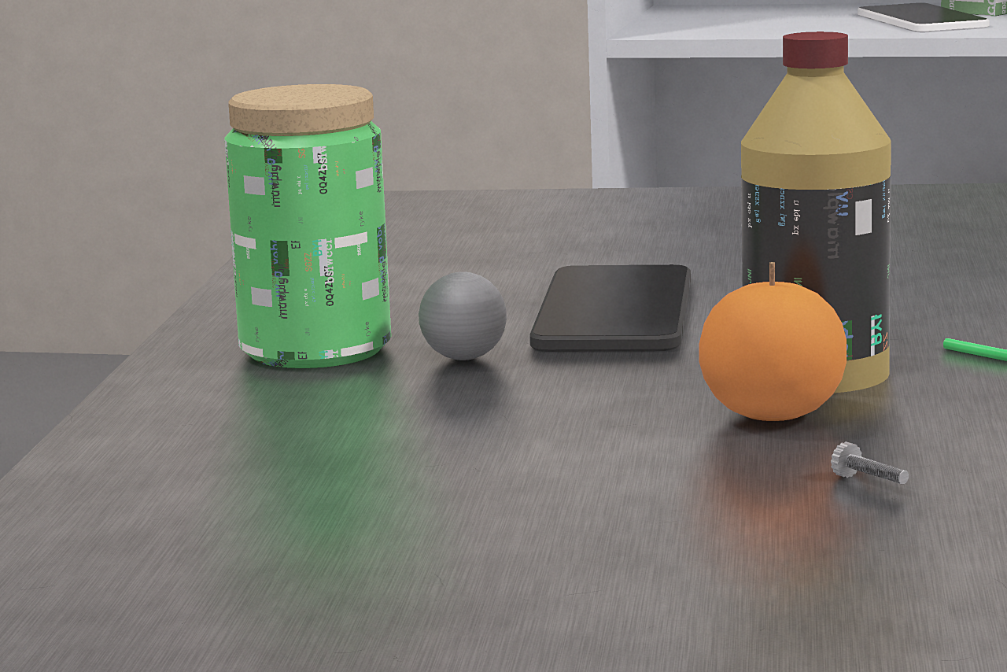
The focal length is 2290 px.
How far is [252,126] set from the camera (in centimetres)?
111.4

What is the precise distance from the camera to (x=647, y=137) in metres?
2.406

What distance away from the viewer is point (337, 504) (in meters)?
0.937

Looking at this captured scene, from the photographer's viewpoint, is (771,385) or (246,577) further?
(771,385)

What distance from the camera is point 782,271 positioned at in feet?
3.464

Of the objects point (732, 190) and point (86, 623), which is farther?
point (732, 190)

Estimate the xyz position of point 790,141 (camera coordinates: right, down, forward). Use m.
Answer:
(0.131, -0.089, 1.042)

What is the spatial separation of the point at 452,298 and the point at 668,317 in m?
0.124

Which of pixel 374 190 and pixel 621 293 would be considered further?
pixel 621 293

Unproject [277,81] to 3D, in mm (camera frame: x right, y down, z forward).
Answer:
(-452, -508, 4565)

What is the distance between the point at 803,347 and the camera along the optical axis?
99.4cm

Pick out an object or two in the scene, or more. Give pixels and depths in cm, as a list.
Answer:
- bottle [823,198]: 104.1 cm
- bolt [854,462]: 93.8 cm

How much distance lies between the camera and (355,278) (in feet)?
3.714

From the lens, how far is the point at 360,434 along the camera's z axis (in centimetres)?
102.9

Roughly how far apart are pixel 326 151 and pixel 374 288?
0.077 meters

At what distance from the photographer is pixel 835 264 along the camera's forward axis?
104.9 cm

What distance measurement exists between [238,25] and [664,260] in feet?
10.899

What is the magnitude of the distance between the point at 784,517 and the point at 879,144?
0.226 metres
